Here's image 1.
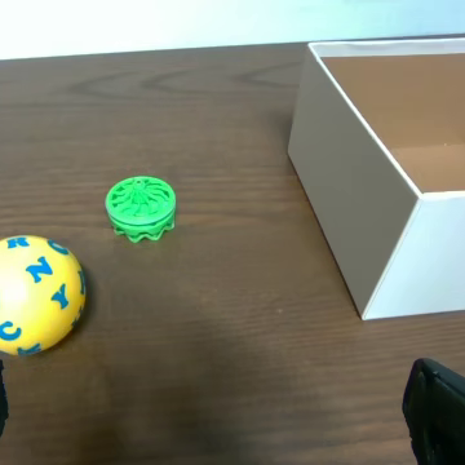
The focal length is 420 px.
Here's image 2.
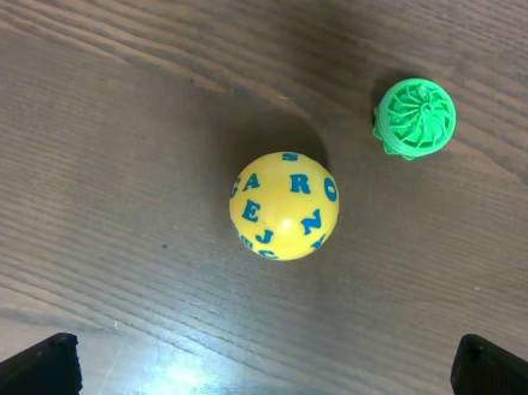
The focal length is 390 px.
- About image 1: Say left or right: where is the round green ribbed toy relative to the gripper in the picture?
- left
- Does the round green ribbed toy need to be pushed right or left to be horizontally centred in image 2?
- left
